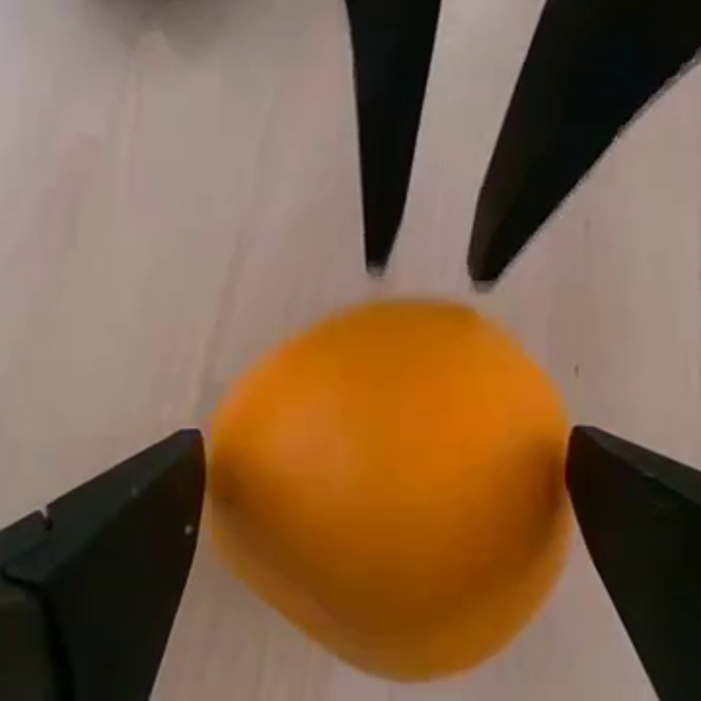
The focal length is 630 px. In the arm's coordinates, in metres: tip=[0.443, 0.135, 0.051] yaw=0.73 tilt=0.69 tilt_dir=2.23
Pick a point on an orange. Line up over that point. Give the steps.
Orange: at (390, 507)
Spot straight below the gripper: (395, 453)
Offset right in the picture ≈ -0.002 m
Offset up in the picture ≈ -0.010 m
Picture right, in the arm's axes = (cos(yaw), sin(yaw)) = (cos(0.73), sin(0.73)) = (0.745, 0.667)
Picture up, in the arm's axes = (-sin(yaw), cos(yaw)) = (-0.667, 0.745)
Move = offset right × picture right + offset up × picture up = -0.002 × (0.745, 0.667) + (-0.010) × (-0.667, 0.745) = (0.005, -0.009) m
Goal = tip + move = (0.443, 0.135) + (0.005, -0.009) = (0.448, 0.126) m
Length of the move = √(0.005² + (-0.009)²) = 0.010 m
Lined up before the move (within 0.02 m)? 0.010 < 0.02, so yes
